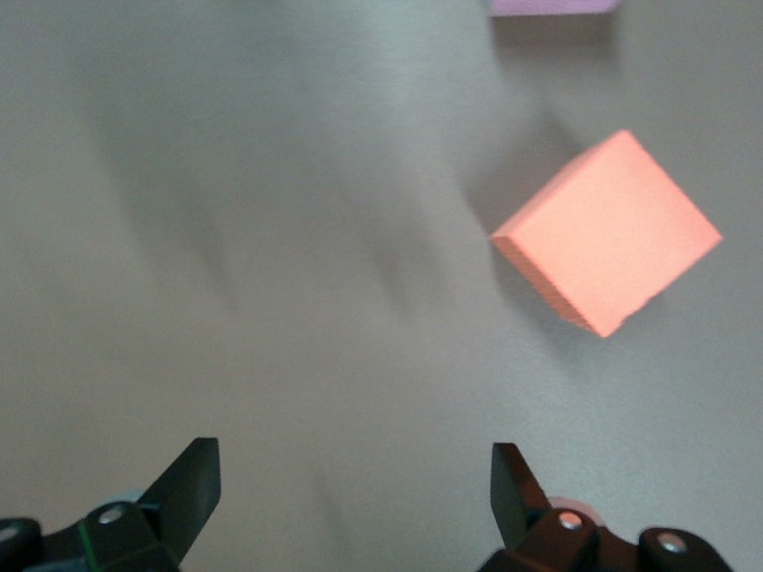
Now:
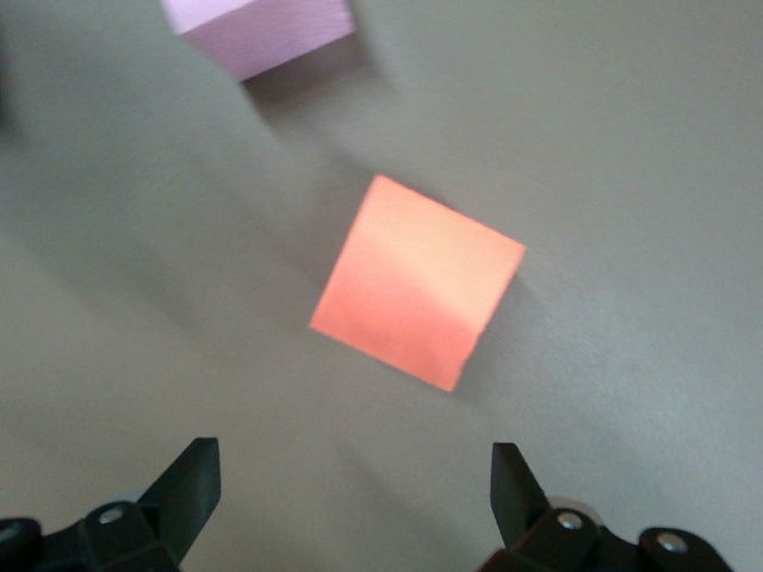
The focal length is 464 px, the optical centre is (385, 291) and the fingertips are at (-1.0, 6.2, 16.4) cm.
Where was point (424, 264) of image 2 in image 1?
[630, 220]
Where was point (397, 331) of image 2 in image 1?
[583, 268]
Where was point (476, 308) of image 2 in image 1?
[658, 273]
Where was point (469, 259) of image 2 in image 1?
[670, 230]
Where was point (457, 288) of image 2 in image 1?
[649, 251]
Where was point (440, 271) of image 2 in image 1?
[642, 231]
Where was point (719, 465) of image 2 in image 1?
out of view
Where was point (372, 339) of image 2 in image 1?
[559, 267]
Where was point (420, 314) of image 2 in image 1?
[609, 261]
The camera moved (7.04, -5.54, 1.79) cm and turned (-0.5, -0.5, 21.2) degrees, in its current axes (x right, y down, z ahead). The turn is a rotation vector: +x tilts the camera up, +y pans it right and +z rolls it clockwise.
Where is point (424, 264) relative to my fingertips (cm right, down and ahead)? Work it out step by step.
Match in image 1: (630, 220)
Lens distortion: small
With the camera's turn undone = (630, 220) rotated by (0.5, 0.5, -21.2) degrees = (592, 130)
Parallax in x = 592 - 424 = 168 px
Pixels from centre = 592 - 385 = 207 px
Depth = (focal length · move right - pixels from centre · move ahead) / parallax = (464 · 7.04 - 207 · 1.79) / 168 = (3266.56 - 370.53) / 168 = 2896.03 / 168 = 17.2 cm
Right of the camera = (x - centre x) · depth / focal length = (424 - 385) · 17.2 / 464 = 1.4 cm
Down from the camera = (y - centre y) · depth / focal length = (264 - 291) · 17.2 / 464 = -1.0 cm
From the fingertips = (right, down, depth) - fingertips = (1.4, -1.0, 17.2) - (-1.0, 6.2, 16.4) = (2.4, -7.2, 0.8) cm
Would closing now pinch that exact spot? no
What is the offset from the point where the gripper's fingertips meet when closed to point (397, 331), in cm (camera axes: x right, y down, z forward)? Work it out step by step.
Match in image 1: (583, 268)
Lens distortion: small
With the camera's turn undone = (583, 268) rotated by (0.5, 0.5, -21.2) degrees = (565, 193)
Parallax in x = 565 - 397 = 168 px
Pixels from centre = 565 - 385 = 180 px
Depth = (focal length · move right - pixels from centre · move ahead) / parallax = (464 · 7.04 - 180 · 1.79) / 168 = (3266.56 - 322.2) / 168 = 2944.36 / 168 = 17.5 cm
Right of the camera = (x - centre x) · depth / focal length = (397 - 385) · 17.5 / 464 = 0.5 cm
Down from the camera = (y - centre y) · depth / focal length = (331 - 291) · 17.5 / 464 = 1.5 cm
From the fingertips = (right, down, depth) - fingertips = (0.5, 1.5, 17.5) - (-1.0, 6.2, 16.4) = (1.5, -4.7, 1.1) cm
Would closing now pinch that exact spot? no
